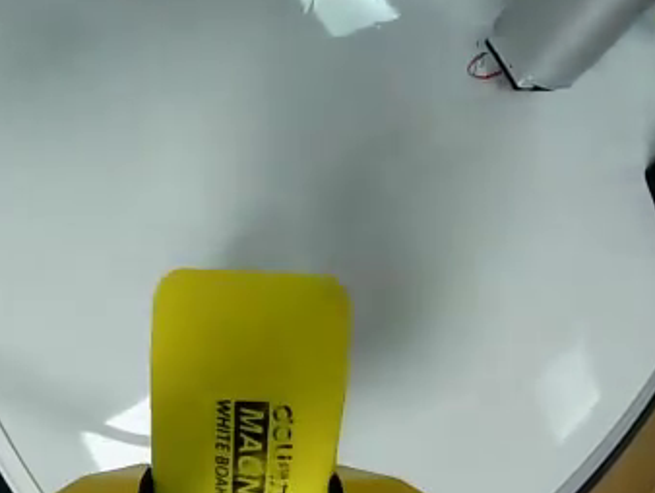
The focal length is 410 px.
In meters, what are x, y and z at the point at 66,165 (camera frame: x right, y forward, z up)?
(-0.123, 0.166, 0.043)

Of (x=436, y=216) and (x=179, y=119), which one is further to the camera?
(x=436, y=216)

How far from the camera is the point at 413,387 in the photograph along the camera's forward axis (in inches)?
7.40

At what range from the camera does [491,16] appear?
9.62 inches

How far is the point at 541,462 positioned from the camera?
7.94 inches

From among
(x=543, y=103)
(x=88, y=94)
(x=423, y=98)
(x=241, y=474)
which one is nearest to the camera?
(x=241, y=474)

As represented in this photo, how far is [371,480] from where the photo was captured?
0.093 m

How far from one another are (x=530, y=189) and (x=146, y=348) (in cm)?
22.5

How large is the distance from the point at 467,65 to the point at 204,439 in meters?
0.245

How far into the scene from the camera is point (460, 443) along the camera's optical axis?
0.190 meters

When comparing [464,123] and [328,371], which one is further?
[464,123]

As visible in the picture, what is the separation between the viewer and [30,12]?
0.173 meters

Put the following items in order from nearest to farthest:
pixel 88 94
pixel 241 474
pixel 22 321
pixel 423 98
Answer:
pixel 241 474
pixel 22 321
pixel 88 94
pixel 423 98

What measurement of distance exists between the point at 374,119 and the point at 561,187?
0.428 feet

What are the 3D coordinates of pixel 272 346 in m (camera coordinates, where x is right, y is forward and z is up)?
(-0.013, 0.093, -0.023)

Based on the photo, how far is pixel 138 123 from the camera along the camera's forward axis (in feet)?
0.583

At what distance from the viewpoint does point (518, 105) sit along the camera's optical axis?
0.233 metres

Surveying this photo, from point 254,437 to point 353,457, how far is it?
0.108 metres

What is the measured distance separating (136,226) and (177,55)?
95mm

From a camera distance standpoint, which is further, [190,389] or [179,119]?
[179,119]

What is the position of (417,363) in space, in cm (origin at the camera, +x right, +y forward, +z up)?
(4.5, 19.0, -5.5)

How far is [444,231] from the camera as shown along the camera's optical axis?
8.02 inches

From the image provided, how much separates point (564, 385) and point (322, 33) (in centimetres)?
24.6
